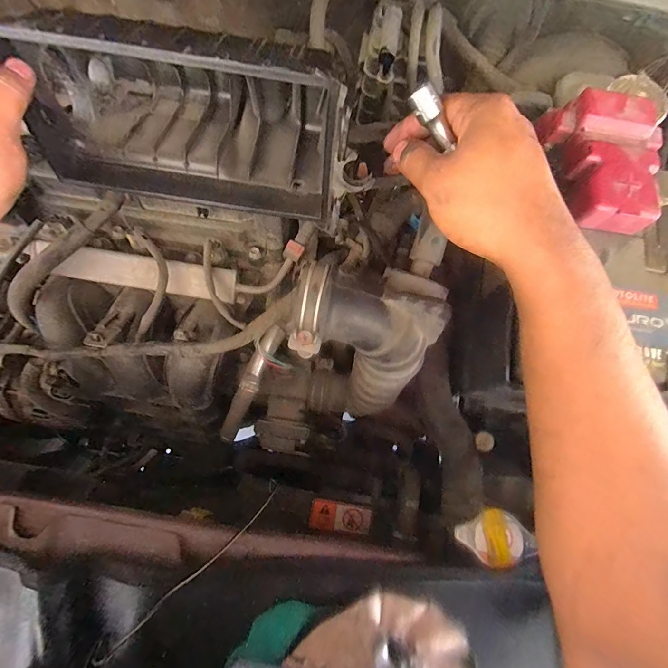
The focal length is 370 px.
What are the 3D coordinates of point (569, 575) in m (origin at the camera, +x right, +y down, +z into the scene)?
(0.133, 0.136, 0.207)

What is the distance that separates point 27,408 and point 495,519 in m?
0.51

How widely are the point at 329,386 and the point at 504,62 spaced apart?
17.02 inches

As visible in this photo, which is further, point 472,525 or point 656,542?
point 472,525

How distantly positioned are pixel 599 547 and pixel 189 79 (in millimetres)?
499

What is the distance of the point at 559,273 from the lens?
0.20 m

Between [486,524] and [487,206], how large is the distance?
23.4 cm

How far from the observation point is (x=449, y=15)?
41.6 cm

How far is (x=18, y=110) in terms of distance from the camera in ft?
0.85

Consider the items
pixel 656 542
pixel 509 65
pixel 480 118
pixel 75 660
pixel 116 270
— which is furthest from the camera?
pixel 509 65

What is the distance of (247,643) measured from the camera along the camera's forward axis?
10.10 inches

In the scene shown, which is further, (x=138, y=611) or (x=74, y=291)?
(x=74, y=291)

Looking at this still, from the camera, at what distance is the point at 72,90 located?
34.0 centimetres

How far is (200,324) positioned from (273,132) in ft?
0.67

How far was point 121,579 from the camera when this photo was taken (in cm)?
26.3

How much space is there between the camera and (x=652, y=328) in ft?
0.87

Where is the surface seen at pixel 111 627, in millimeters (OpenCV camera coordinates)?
(-156, 206, 257)

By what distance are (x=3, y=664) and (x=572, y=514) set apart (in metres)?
0.38

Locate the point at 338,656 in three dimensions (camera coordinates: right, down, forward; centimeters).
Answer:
(0.3, 22.4, 25.5)

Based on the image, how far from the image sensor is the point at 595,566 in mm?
194

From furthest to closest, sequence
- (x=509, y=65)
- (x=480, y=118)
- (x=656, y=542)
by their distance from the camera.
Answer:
(x=509, y=65) → (x=480, y=118) → (x=656, y=542)

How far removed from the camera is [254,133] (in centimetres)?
36.1
